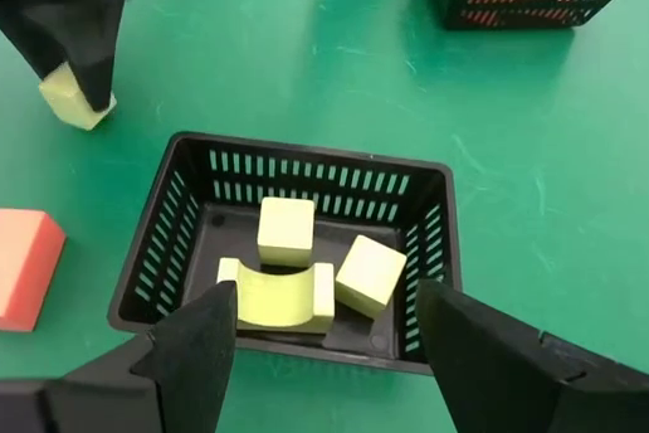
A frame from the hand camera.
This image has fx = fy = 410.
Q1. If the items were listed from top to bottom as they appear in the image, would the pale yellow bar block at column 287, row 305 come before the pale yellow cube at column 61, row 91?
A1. no

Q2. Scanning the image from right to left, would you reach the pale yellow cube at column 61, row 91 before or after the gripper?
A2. after

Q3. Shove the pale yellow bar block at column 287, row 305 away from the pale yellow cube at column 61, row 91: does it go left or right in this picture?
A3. right

